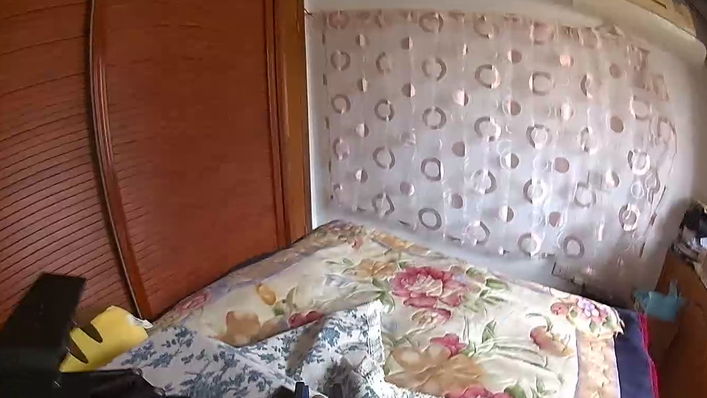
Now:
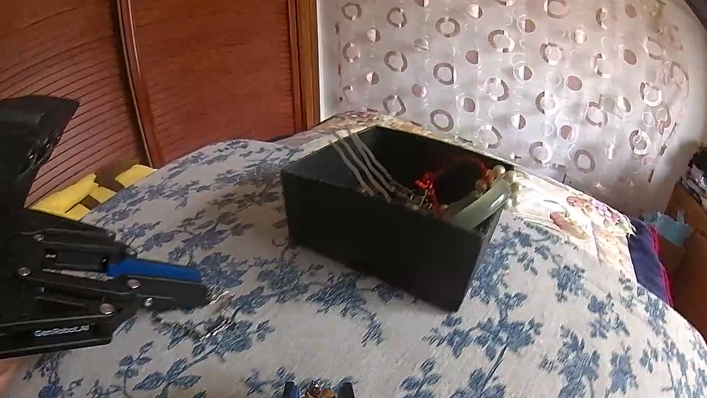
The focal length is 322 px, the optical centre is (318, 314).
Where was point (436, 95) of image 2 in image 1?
[424, 193]
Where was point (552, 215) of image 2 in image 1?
[533, 333]
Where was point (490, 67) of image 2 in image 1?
[477, 159]
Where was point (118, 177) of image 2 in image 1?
[93, 322]
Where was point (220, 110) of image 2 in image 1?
[200, 232]
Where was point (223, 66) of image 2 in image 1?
[202, 185]
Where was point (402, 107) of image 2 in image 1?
[391, 206]
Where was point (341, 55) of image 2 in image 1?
[331, 151]
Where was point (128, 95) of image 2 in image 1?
[107, 219]
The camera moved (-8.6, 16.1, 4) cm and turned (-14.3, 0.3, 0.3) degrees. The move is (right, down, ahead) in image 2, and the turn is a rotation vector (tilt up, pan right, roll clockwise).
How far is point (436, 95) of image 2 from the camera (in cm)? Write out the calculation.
In image 1: (424, 193)
Lens distortion: too large to triangulate
Depth by eye ~ 155.6 cm
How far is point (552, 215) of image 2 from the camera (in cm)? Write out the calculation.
In image 1: (533, 333)
Lens distortion: too large to triangulate
Depth by eye ~ 78.7 cm
